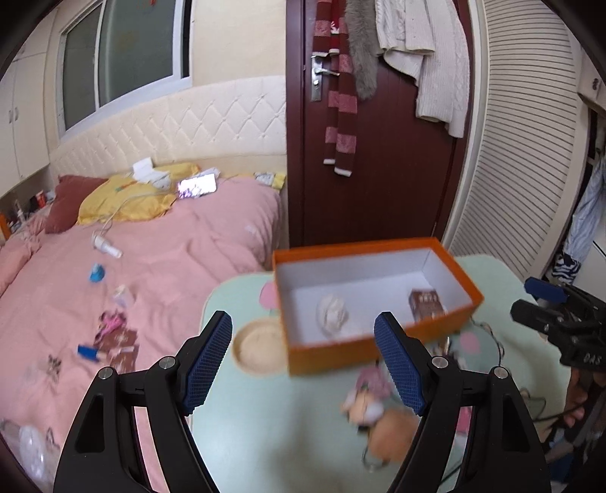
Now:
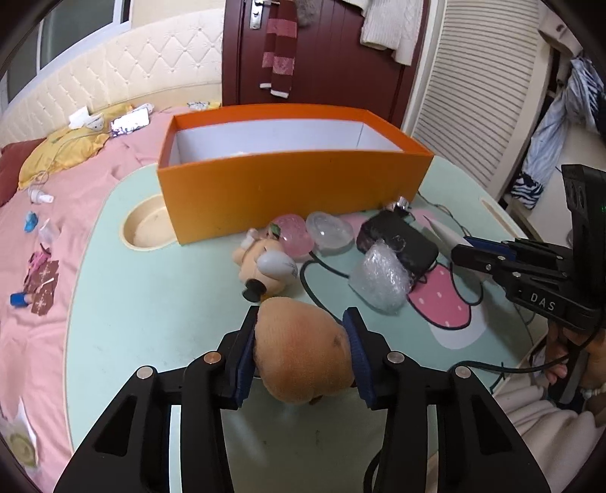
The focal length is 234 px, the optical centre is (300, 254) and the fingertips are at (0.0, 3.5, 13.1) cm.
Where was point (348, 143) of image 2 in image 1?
[415, 266]
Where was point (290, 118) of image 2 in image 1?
[369, 253]
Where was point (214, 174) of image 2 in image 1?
[331, 351]
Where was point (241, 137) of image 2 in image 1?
[330, 271]
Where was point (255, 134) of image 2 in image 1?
[344, 269]
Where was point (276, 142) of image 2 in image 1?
[360, 274]
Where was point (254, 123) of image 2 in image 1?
[340, 259]
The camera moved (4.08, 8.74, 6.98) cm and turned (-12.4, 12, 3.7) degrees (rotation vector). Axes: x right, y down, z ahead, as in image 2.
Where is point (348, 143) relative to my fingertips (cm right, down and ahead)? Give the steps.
Same point in image 1: (415, 266)
Lens distortion: too large to triangulate
Estimated depth ≈ 29.2 cm
Right of the camera ≈ 6.5 cm
Down from the camera ≈ -15.2 cm
From the fingertips = (right, down, depth) - fingertips = (6.5, -15.2, 29.2) - (0.0, 3.5, 13.1) = (6.5, -18.7, 16.1) cm
Between the fingers? no
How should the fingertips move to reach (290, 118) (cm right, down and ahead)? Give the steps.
Same point in image 1: (369, 253)
Lens distortion: too large to triangulate
Estimated depth ≈ 23.9 cm
Right of the camera ≈ -1.2 cm
Down from the camera ≈ -15.9 cm
From the fingertips = (right, down, depth) - fingertips = (-1.2, -15.9, 23.9) - (0.0, 3.5, 13.1) = (-1.2, -19.4, 10.8) cm
Between the fingers? no
